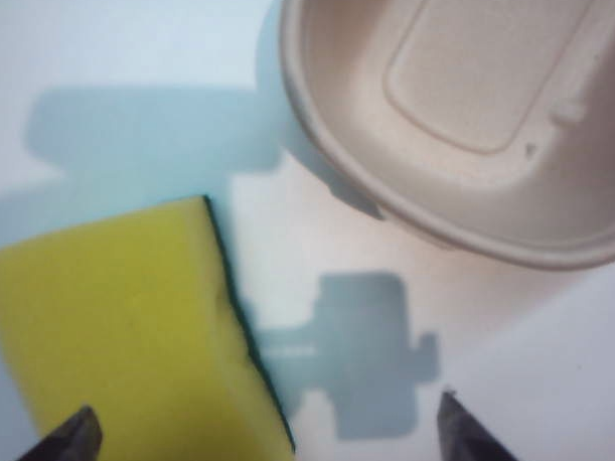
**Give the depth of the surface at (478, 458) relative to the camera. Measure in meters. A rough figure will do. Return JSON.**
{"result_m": 0.08}

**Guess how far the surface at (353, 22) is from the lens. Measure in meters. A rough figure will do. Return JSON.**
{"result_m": 0.14}

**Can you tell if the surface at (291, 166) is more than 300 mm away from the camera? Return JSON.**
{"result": false}

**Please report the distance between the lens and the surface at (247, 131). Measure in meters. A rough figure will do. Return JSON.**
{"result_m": 0.16}

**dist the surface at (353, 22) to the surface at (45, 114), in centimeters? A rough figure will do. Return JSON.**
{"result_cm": 11}

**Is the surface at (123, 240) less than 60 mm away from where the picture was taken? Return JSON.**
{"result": false}

